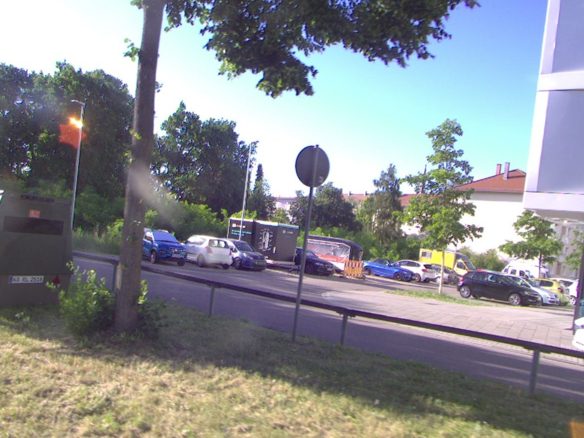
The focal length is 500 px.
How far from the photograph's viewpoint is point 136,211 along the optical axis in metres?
5.97

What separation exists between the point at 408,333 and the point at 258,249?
18835 mm

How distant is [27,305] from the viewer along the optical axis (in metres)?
7.29

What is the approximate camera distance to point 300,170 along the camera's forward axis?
7.41 meters

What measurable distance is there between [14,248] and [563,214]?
14.6 m

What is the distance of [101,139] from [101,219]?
3019 centimetres

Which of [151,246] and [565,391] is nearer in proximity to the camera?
[565,391]

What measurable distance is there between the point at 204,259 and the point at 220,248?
40.0 inches

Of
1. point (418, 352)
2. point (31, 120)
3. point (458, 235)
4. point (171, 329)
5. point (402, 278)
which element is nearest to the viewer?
point (171, 329)

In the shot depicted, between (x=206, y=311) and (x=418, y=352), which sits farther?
(x=206, y=311)

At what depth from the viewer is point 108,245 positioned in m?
25.6

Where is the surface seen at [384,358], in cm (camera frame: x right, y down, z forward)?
(135, 198, 726)

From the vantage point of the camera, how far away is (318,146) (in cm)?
747

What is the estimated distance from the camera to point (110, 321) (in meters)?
6.05

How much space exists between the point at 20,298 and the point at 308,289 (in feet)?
45.2

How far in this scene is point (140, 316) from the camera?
6100mm

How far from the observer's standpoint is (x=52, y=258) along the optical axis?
24.2 feet

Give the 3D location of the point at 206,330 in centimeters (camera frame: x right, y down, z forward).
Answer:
(-130, 162, 736)

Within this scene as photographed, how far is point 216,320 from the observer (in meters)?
8.33

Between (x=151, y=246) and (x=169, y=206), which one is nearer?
(x=151, y=246)

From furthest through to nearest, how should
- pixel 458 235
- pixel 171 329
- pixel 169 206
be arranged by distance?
1. pixel 169 206
2. pixel 458 235
3. pixel 171 329

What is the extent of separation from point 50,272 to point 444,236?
16.4m

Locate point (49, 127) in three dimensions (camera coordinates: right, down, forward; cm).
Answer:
(-3253, -1175, 6569)
